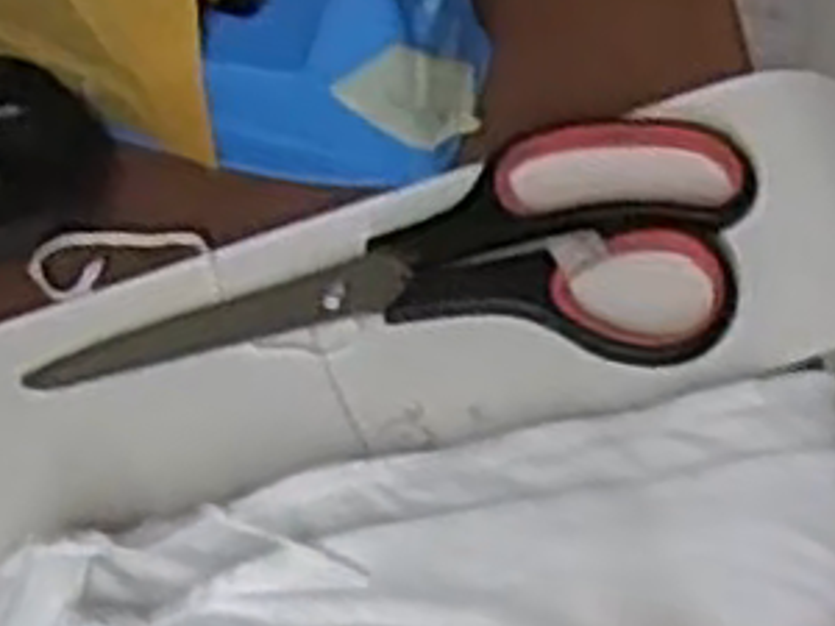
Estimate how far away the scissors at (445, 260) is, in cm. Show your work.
Edges: (40, 367), (720, 342)
Physical span across the view: about 17.5 cm
Span in pixels = sqrt((720 - 40)^2 + (367 - 342)^2) = 680 px
Focal length: about 1900 px
Distance from the camera = focal length * physical span / span in pixels = 1900 * 17.5 / 680 = 48.9 cm
